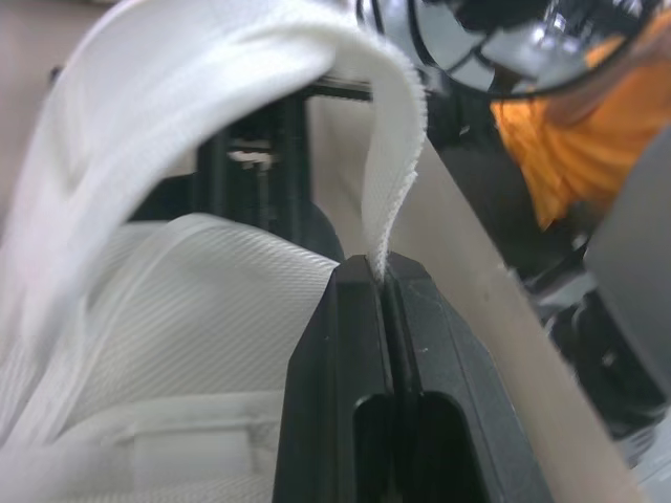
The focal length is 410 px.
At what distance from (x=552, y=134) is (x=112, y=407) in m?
0.886

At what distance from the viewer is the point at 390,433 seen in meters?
0.061

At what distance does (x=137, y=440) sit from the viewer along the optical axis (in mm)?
80

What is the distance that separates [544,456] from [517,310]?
0.075 meters

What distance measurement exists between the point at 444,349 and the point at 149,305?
5.9 centimetres

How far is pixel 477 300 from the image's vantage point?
21.4 cm

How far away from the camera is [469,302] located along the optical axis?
0.687ft

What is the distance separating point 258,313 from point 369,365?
0.126 ft

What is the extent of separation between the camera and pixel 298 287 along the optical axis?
0.314ft

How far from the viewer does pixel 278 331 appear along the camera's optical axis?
0.092 m

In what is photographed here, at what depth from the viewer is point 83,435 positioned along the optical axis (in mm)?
78

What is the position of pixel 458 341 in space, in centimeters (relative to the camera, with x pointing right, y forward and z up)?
(1.9, 6.5, -1.4)

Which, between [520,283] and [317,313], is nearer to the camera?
[317,313]

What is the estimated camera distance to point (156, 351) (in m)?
0.086

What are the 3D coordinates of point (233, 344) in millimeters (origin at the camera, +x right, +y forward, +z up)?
(-23, 88, -20)

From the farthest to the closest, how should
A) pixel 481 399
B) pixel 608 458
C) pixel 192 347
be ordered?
pixel 608 458 → pixel 192 347 → pixel 481 399

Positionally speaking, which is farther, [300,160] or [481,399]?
[300,160]
